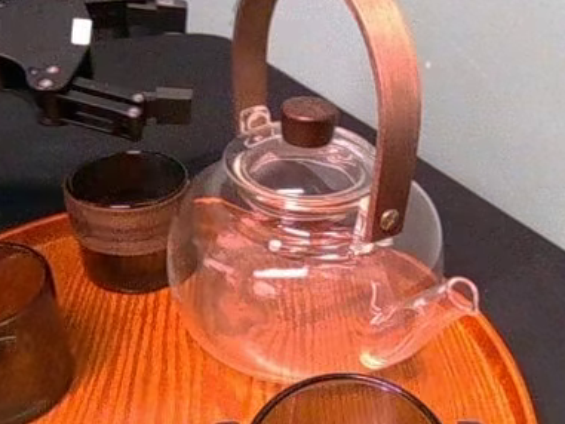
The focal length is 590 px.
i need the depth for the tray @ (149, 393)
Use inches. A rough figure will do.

11 in.

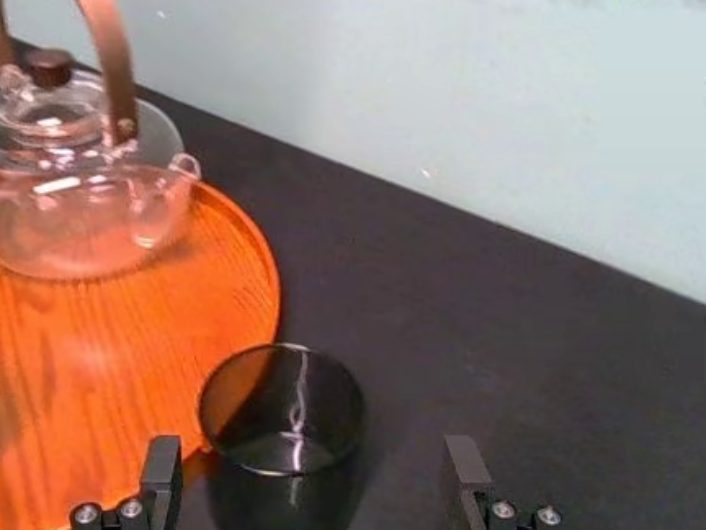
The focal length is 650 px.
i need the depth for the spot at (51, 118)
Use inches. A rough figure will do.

14 in.

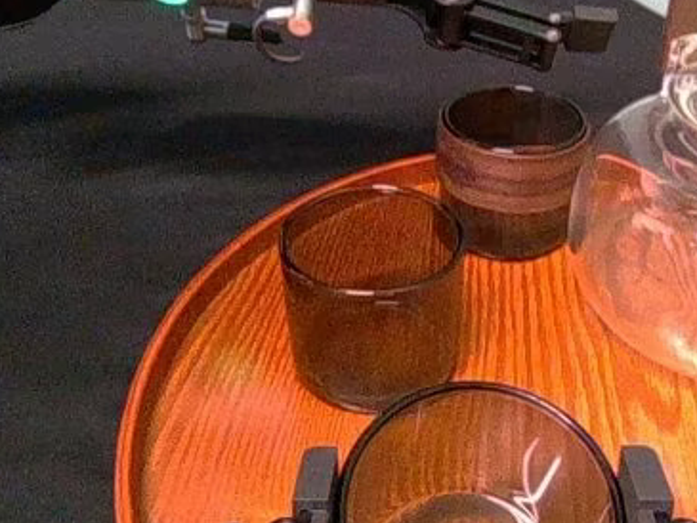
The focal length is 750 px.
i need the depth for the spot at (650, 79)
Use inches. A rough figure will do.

20 in.

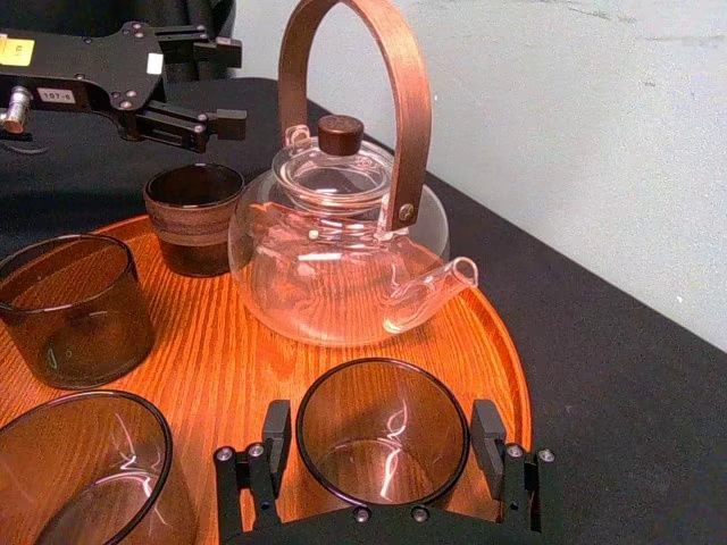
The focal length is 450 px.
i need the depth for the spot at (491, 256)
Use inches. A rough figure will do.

15 in.

